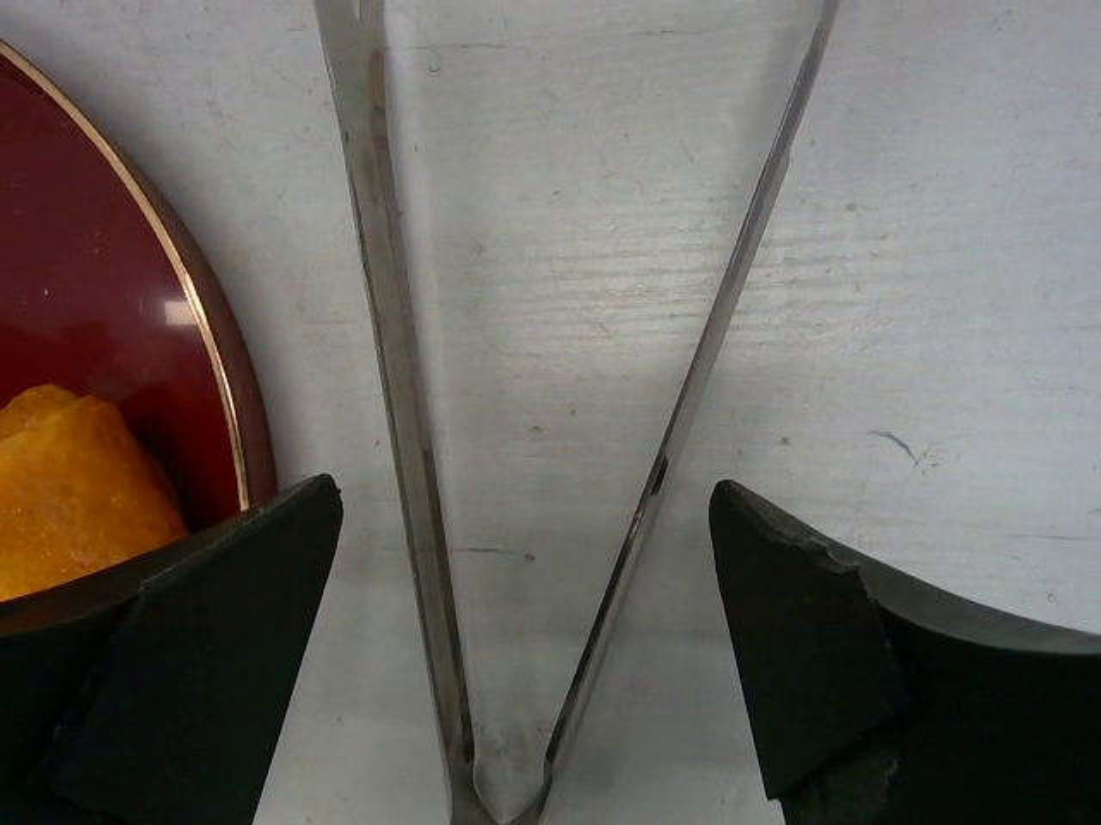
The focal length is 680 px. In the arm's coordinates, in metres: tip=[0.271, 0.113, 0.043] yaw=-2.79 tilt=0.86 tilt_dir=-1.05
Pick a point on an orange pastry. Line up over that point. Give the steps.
Orange pastry: pixel (86, 502)
Spot straight below the gripper: (549, 480)
Offset right in the image ≈ -0.106 m
Offset up in the image ≈ -0.005 m
Image right, in the arm's axes = (cos(yaw), sin(yaw)) = (cos(-2.79), sin(-2.79)) = (-0.939, -0.344)
Image up, in the arm's axes = (-sin(yaw), cos(yaw)) = (0.344, -0.939)
Move = offset right · image right + offset up · image up = -0.106 · (-0.939, -0.344) + (-0.005) · (0.344, -0.939) = (0.098, 0.041) m
Target = tip + move = (0.271, 0.113) + (0.098, 0.041) = (0.369, 0.154) m
Length of the move = √(0.098² + 0.041²) = 0.106 m
Lined up before the move (within 0.02 m)? 0.106 ≥ 0.02, so no
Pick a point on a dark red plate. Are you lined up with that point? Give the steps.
Dark red plate: pixel (116, 313)
Spot straight below the gripper: (549, 480)
Offset right in the image ≈ -0.127 m
Offset up in the image ≈ 0.046 m
Image right, in the arm's axes = (cos(yaw), sin(yaw)) = (cos(-2.79), sin(-2.79)) = (-0.939, -0.344)
Image up, in the arm's axes = (-sin(yaw), cos(yaw)) = (0.344, -0.939)
Move = offset right · image right + offset up · image up = -0.127 · (-0.939, -0.344) + 0.046 · (0.344, -0.939) = (0.135, 0.000) m
Target = tip + move = (0.271, 0.113) + (0.135, 0.000) = (0.406, 0.113) m
Length of the move = √(0.135² + 0.000²) = 0.135 m
Lined up (within 0.02 m)? 0.135 ≥ 0.02, so no
